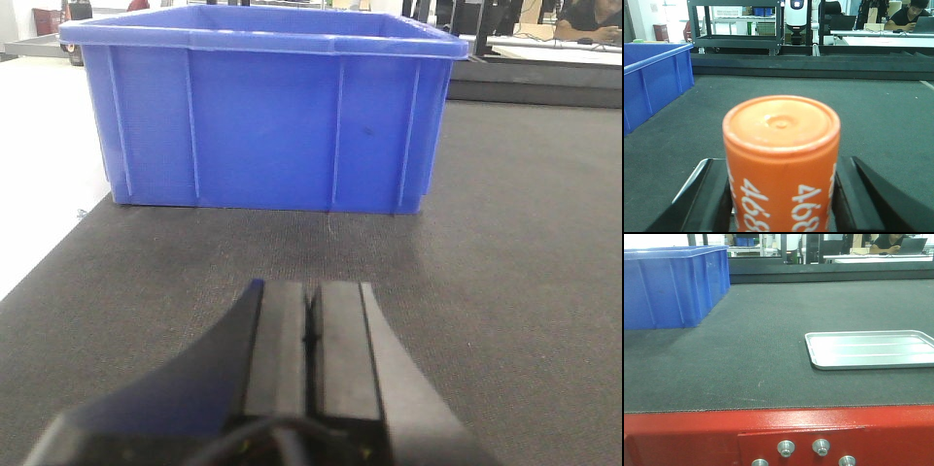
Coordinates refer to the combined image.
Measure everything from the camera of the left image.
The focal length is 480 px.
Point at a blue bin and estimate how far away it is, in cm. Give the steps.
Position in the image: (264, 117)
Edge pixels: (92, 101), (443, 113)
Size in the image = √((443 - 92)² + (113 - 101)²) = 351 px
Physical size ≈ 32.2 cm
Distance from the camera = focal length · physical size / size in the image = 480 · 32.2 / 351 = 44.0 cm
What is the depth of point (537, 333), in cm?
32.9
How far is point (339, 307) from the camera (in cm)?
11.2
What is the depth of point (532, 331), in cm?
33.1
